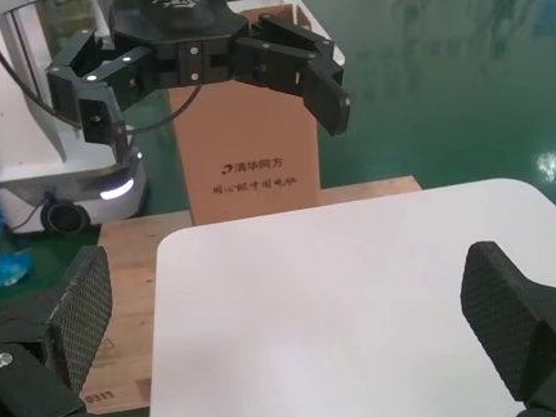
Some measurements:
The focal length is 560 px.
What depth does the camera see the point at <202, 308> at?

Looks like 60.6 cm.

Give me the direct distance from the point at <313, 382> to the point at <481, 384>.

roughly 15.0 cm

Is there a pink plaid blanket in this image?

No

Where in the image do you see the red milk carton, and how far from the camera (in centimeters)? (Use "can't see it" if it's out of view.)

can't see it

